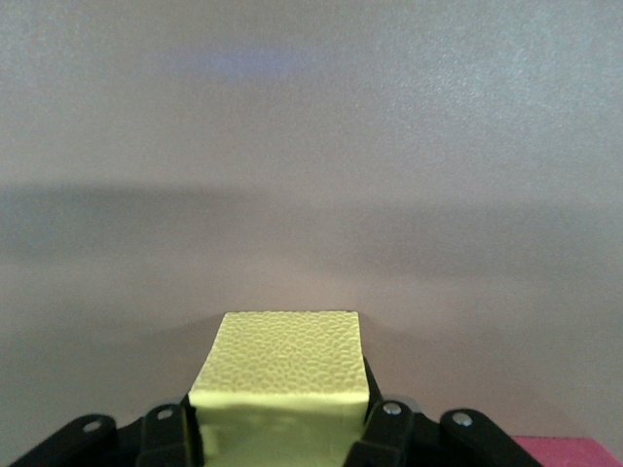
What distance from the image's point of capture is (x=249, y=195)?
0.159 metres

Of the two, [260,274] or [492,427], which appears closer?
[492,427]

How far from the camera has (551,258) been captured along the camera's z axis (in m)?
0.167

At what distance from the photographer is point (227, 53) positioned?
0.480 ft

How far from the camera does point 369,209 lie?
0.161 m

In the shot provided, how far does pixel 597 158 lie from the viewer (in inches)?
6.18

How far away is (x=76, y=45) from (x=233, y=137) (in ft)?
0.226

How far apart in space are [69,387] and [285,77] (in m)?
0.176

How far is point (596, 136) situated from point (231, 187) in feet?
0.503

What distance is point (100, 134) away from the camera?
6.02 inches

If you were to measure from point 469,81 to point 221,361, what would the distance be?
0.468 ft

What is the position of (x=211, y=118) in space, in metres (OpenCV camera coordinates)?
(-0.041, -0.047, 0.152)

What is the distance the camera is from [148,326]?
0.173m

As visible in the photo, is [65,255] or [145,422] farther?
[65,255]

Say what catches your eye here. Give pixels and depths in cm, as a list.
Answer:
- yellow block (279, 365): 12.9 cm

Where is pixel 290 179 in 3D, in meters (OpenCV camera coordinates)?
(-0.010, -0.023, 0.158)

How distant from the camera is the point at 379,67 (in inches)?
5.83
